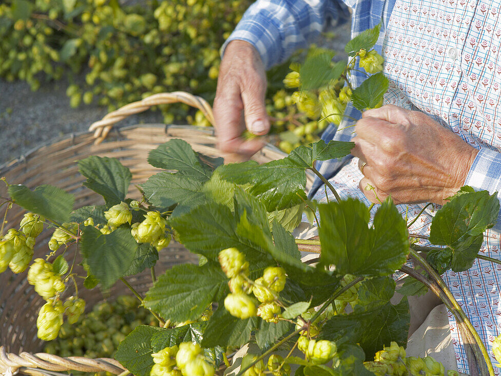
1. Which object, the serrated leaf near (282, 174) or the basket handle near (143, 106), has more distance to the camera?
The basket handle
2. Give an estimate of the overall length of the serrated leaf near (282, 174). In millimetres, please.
106 millimetres
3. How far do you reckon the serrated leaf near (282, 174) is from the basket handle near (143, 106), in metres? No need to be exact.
0.36 metres
